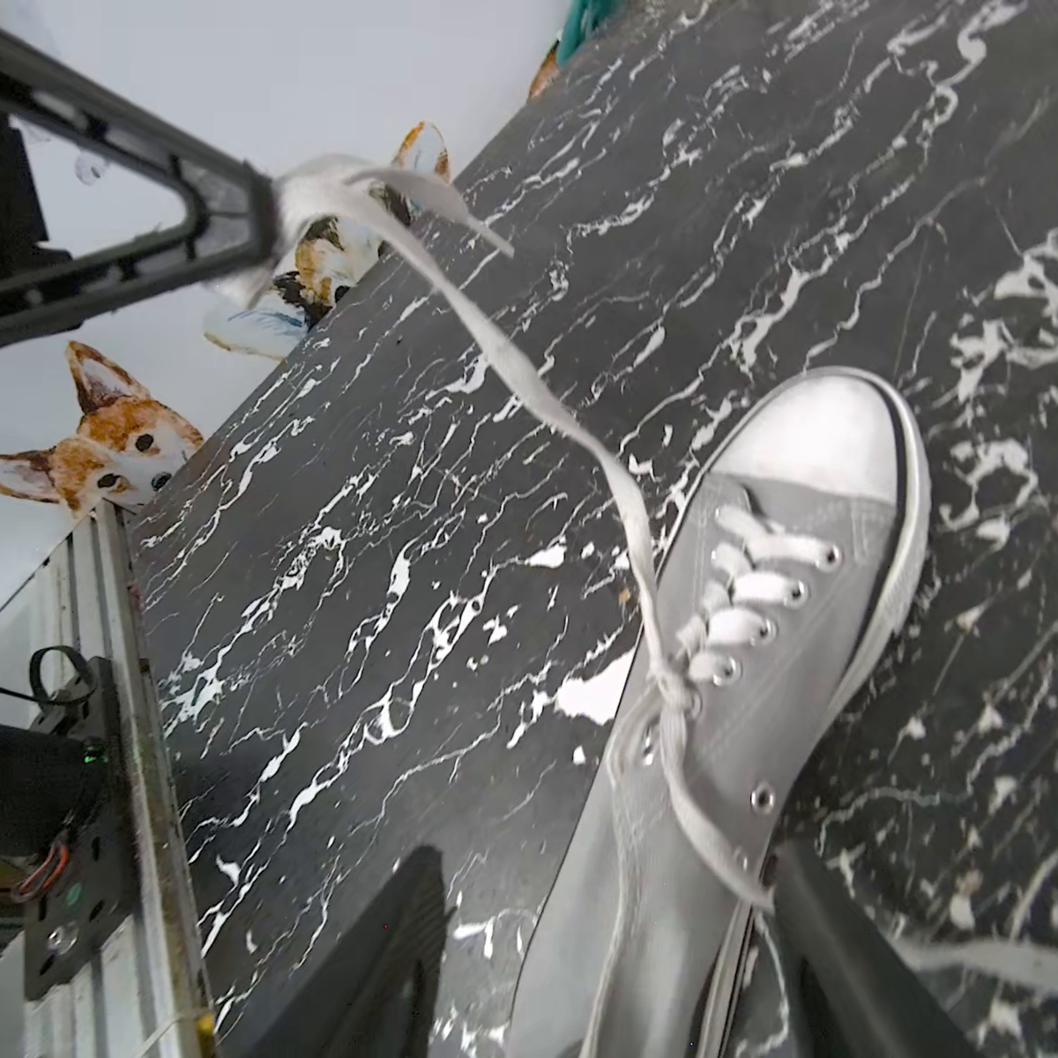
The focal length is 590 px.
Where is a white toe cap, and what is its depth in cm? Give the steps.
Pixel: (816, 435)
Endpoints: (749, 417), (899, 446)
Size in pixels = √((899 − 749)² + (446 − 417)²) = 153 px
Actual size ≈ 5.6 cm
Depth = focal length × actual size ÷ size in pixels = 590 × 5.6 ÷ 153 = 21.6 cm
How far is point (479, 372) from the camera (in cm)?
40.1
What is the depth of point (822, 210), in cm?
32.8
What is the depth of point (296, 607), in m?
0.370
